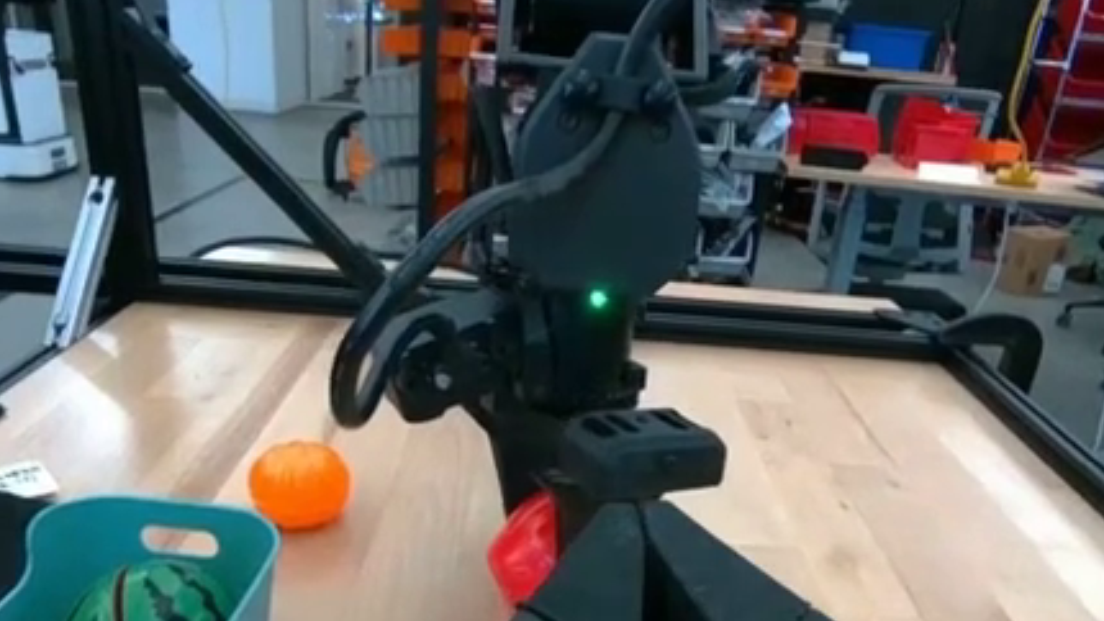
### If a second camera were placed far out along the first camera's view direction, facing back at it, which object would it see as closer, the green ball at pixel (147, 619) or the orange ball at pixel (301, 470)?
the orange ball

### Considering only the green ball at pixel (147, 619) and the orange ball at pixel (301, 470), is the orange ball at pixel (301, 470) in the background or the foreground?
the background

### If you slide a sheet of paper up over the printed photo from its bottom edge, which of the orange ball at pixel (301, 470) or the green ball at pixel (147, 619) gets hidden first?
the green ball

